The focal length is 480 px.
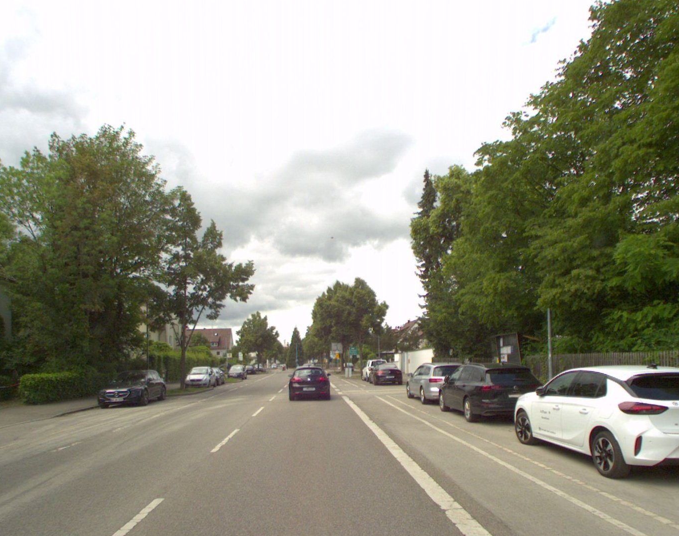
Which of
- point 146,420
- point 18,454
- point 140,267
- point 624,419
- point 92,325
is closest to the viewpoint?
point 624,419

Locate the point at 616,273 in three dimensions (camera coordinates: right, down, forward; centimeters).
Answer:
(786, 25, 1456)

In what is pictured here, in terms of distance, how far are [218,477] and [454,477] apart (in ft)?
10.5

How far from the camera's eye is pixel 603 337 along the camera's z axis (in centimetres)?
1481

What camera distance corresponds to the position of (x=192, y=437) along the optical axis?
9.74m

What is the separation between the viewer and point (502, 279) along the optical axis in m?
19.2

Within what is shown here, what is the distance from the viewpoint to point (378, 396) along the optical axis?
815 inches

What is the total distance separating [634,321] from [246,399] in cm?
1491

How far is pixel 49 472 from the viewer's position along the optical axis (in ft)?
22.1

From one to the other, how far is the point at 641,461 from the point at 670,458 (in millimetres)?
303

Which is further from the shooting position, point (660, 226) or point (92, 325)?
point (92, 325)

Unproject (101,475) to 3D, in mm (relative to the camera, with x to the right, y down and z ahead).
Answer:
(-3400, 2900, 6314)

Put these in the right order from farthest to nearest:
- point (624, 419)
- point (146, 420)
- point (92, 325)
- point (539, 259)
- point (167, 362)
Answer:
point (167, 362) → point (92, 325) → point (539, 259) → point (146, 420) → point (624, 419)

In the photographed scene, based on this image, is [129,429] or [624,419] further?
[129,429]

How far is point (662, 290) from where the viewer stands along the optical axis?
44.9 feet

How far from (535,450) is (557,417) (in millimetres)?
859

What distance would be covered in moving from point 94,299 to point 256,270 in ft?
30.9

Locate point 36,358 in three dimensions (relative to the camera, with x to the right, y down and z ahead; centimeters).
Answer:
(-1739, 501, 2629)

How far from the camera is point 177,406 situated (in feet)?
59.0

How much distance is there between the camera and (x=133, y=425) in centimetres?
1221

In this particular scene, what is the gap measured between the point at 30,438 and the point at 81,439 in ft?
4.75

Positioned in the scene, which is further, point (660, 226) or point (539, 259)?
point (539, 259)

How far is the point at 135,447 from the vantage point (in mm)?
8637
